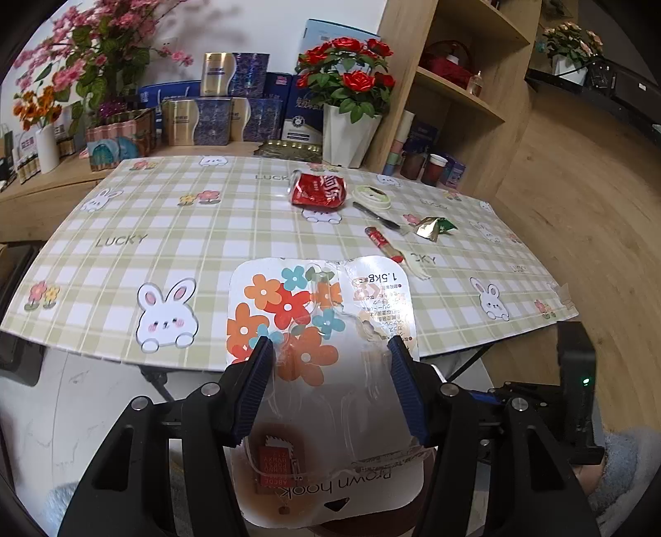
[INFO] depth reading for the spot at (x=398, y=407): 112 mm.
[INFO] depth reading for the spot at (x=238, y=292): 137 mm.
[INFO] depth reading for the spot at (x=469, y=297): 367 mm.
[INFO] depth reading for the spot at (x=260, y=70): 588 mm.
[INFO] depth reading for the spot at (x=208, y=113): 619 mm.
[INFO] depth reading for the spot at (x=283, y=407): 108 mm.
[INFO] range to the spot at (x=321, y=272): 151 mm.
